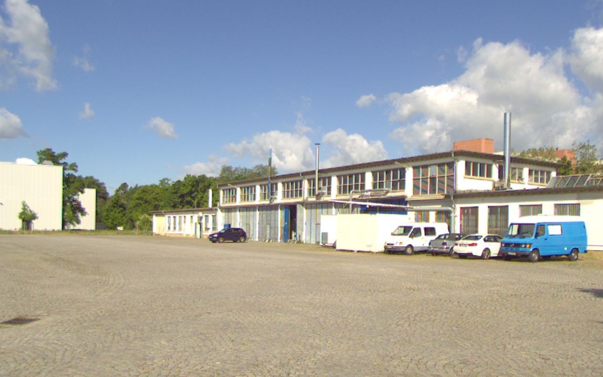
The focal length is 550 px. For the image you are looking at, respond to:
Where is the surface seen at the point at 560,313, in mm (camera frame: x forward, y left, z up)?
(11716, -5417, -2535)

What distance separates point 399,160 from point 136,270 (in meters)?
31.9

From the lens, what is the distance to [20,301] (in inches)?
437

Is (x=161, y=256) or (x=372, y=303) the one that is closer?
(x=372, y=303)

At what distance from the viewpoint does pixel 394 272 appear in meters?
19.3

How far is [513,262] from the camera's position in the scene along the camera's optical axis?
2674cm

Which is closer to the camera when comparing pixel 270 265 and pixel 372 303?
pixel 372 303

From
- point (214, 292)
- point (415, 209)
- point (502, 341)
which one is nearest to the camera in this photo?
point (502, 341)

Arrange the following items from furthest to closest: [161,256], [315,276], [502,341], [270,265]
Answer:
[161,256] → [270,265] → [315,276] → [502,341]

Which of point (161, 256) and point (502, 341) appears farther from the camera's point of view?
point (161, 256)

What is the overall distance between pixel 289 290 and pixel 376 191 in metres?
37.0

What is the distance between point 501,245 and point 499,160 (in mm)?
16124

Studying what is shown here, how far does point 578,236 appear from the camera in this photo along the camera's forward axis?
31851 millimetres

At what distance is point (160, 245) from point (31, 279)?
2411 centimetres

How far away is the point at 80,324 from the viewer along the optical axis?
8.20 m

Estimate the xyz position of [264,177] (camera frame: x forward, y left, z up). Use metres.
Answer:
(65.06, 4.51, 1.26)

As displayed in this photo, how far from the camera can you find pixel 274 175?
63.3 meters

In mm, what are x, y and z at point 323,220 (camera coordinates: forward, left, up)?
(47843, -1893, -2707)

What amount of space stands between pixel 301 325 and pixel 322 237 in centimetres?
3906

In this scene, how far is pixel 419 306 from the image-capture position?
1146cm

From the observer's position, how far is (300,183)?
194 ft

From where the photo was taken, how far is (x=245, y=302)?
36.1ft

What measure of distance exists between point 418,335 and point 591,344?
2.50m
